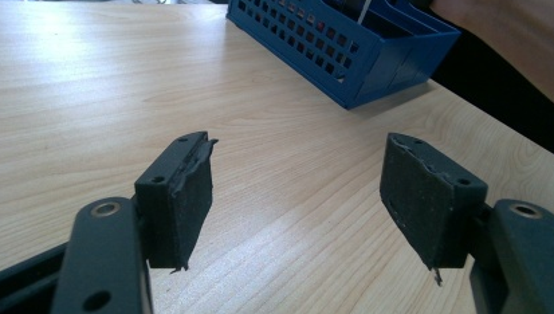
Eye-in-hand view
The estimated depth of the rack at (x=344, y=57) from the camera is 33.3 cm.
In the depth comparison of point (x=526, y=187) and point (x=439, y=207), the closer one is point (x=439, y=207).
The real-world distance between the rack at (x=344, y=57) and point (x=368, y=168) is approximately 13.6 cm.
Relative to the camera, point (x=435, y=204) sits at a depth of 7.9 cm.
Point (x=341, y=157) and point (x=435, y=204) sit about 20.3 cm from each other.
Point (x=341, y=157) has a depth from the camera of 28.1 cm.
